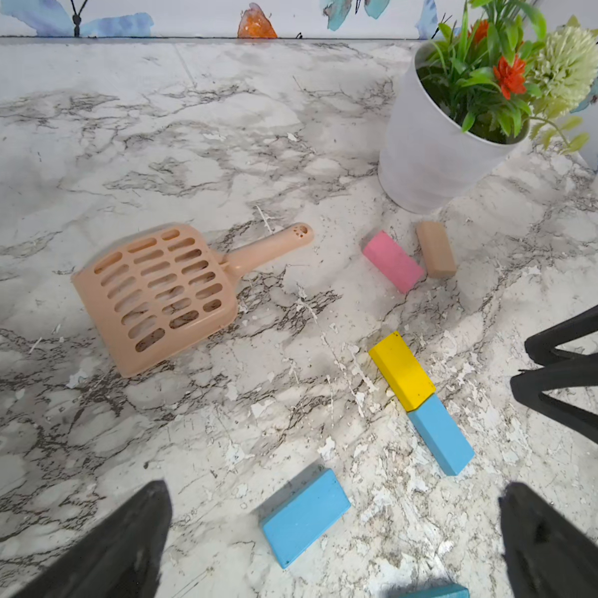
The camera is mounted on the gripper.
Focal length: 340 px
Prompt: how far ahead of the gripper tips is the white pot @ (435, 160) along its axis
Response: It's 28cm.

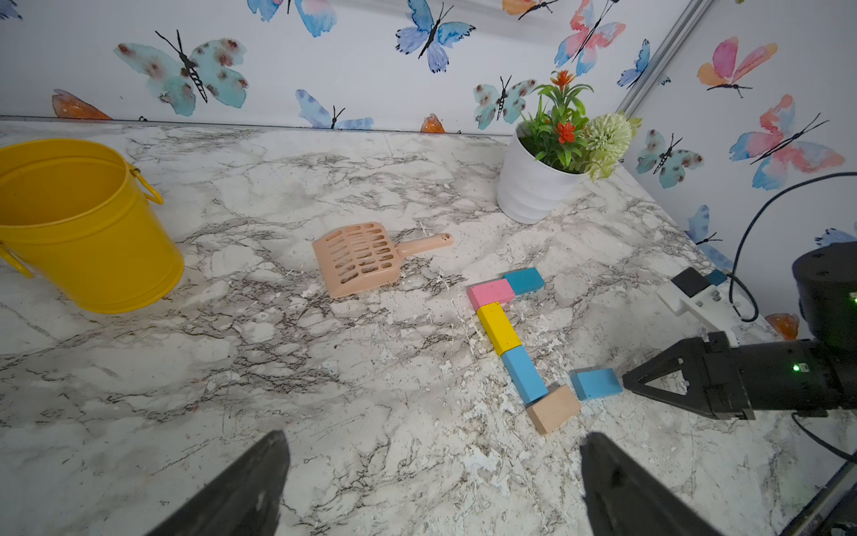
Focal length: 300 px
Prompt: how far ahead of the gripper tips is the potted plant @ (563, 148) along its axis
Response: It's 38cm.

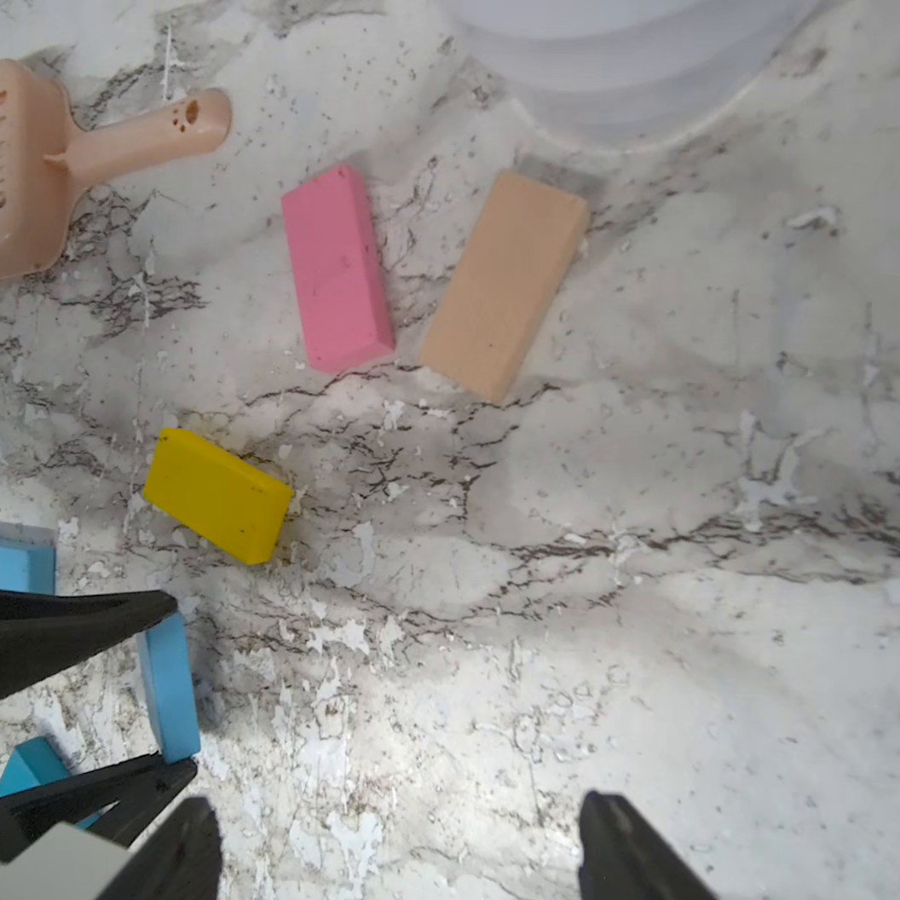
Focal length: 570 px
Prompt: how far ahead of the gripper tips is the pink block @ (344, 325) along its axis
Response: It's 14cm.

